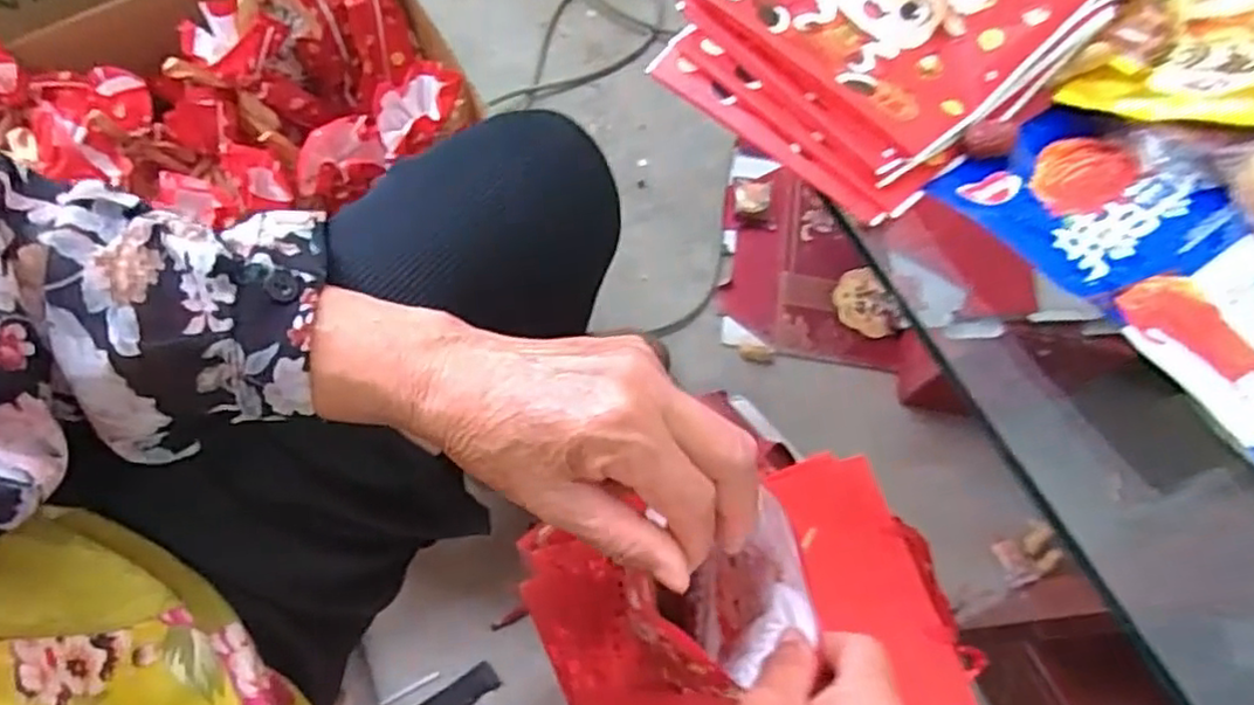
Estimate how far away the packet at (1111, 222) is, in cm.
34.7
